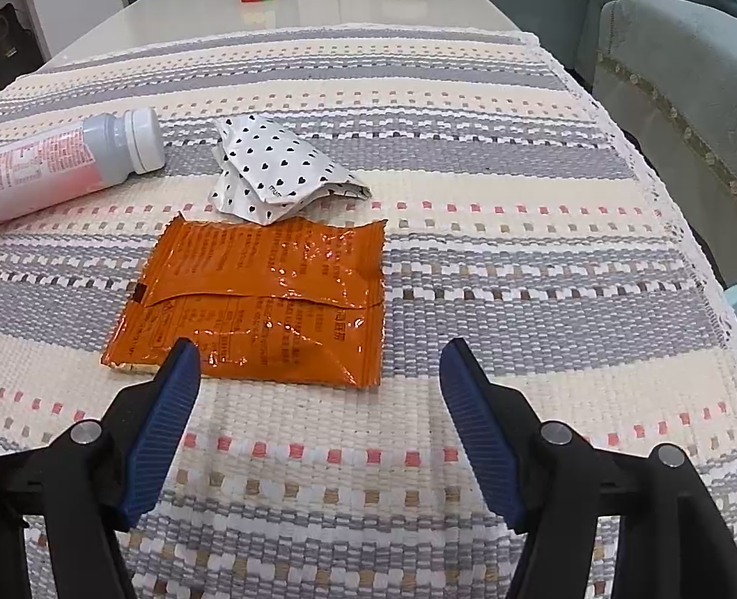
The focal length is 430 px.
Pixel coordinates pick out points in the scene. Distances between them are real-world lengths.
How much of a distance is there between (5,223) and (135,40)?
38.2cm

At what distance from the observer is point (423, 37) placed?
1.252 ft

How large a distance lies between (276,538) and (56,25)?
2177 millimetres

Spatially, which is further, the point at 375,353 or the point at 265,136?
the point at 265,136

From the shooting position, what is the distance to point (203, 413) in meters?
0.145

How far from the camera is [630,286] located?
0.179 m

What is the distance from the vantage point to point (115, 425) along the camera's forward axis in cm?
7.3

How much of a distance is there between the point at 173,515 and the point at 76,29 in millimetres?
2161

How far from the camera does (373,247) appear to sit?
0.174m

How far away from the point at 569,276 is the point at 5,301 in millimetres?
287

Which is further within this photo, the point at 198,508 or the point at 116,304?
the point at 116,304

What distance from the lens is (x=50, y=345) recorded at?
0.157 meters

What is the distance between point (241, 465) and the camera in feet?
0.438

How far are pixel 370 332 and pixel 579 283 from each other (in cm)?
10.2

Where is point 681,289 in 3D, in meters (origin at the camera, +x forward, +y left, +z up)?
(0.177, -0.160, -0.001)

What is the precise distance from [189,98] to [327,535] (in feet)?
1.048

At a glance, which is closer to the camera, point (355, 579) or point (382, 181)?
point (355, 579)

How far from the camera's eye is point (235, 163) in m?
0.195

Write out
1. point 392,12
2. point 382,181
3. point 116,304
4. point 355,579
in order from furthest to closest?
point 392,12 → point 382,181 → point 116,304 → point 355,579

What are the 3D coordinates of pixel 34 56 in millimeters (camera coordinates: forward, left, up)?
(1308, 1555, 1097)

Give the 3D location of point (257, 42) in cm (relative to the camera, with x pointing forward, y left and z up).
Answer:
(38.2, 11.3, 26.7)

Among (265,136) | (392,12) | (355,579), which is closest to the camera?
(355,579)

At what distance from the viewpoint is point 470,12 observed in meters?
0.462
